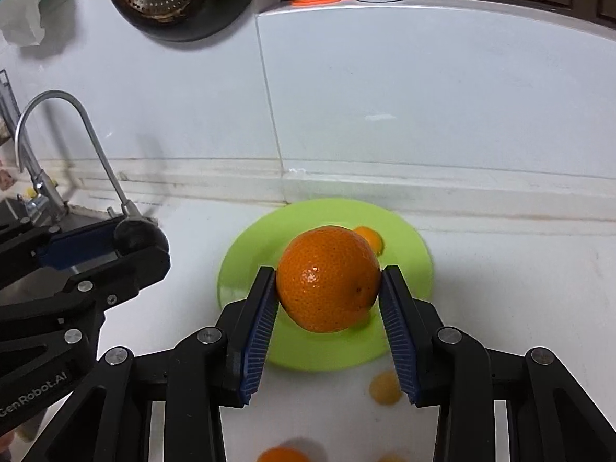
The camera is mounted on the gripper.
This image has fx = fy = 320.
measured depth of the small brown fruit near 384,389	21.0 centimeters
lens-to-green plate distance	36.0 centimeters
